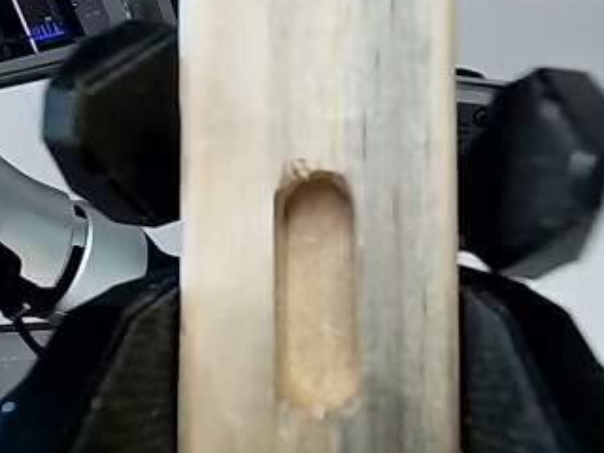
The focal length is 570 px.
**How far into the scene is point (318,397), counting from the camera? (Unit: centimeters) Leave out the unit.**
7.6

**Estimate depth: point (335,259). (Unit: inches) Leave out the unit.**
3.1

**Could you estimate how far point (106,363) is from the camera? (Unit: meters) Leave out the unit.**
0.066

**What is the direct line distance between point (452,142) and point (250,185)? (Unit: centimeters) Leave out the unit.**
2.9

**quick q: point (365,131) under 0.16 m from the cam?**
Yes

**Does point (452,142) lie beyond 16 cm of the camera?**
No

